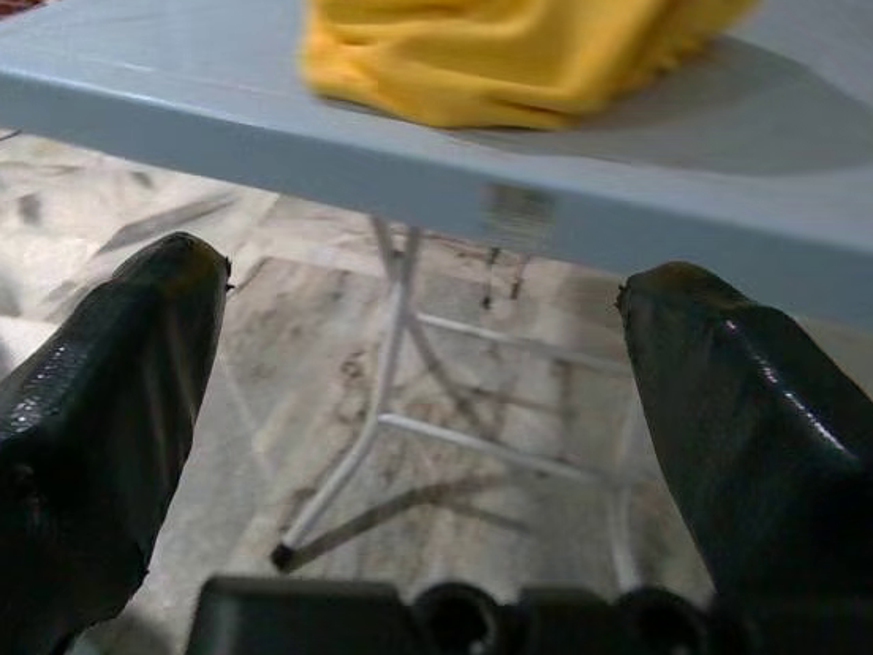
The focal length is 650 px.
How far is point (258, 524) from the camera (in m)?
0.99
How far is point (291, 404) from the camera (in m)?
1.17
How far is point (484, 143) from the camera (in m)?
0.32
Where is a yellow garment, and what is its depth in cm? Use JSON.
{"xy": [513, 11], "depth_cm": 32.4}
